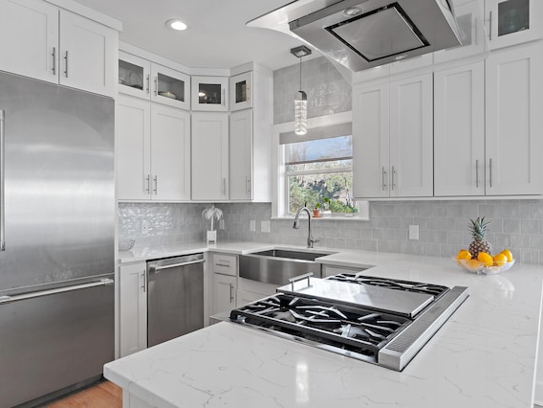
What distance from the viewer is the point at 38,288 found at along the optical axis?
2.30 m

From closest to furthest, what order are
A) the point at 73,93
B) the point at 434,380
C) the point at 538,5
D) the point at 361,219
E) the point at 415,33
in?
the point at 434,380 → the point at 415,33 → the point at 538,5 → the point at 73,93 → the point at 361,219

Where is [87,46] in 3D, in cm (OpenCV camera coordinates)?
(-132, -113, 260)

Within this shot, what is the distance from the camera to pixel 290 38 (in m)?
3.14

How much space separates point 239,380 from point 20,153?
215 cm

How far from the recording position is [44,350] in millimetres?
2322

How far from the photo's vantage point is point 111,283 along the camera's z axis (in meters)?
2.69

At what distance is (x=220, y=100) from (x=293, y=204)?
52.3 inches

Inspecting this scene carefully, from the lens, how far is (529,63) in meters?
2.12

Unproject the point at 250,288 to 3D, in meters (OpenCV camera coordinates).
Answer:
(-0.18, 0.74, 3.17)

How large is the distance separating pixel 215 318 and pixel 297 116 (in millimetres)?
2190

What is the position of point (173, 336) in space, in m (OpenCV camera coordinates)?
(-0.85, 1.15, 3.16)

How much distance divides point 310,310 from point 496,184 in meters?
1.67

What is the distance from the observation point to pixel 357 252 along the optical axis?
308cm

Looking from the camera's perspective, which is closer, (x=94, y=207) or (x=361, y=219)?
(x=94, y=207)

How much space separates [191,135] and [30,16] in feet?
5.48

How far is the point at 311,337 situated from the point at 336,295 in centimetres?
36

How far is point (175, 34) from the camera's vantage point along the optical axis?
3050 mm

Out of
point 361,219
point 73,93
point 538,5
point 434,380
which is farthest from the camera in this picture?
point 361,219

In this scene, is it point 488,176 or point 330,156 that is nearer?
point 488,176

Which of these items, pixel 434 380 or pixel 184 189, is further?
pixel 184 189

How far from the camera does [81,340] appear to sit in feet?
8.28

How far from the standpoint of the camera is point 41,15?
236cm
